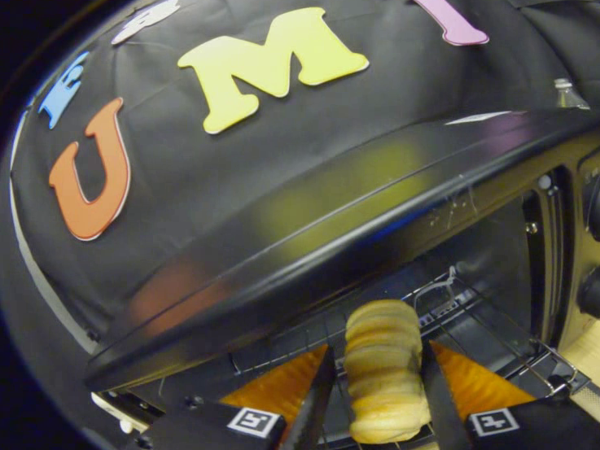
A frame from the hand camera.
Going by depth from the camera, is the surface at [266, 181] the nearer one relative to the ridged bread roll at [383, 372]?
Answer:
Nope.
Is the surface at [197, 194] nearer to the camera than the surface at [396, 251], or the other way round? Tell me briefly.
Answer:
The surface at [396, 251] is closer.
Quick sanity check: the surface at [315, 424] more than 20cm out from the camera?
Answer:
Nope.
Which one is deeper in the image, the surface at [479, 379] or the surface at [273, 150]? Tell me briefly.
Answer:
That would be the surface at [273, 150].
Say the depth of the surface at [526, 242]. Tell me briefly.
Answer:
It's 7.7cm away.
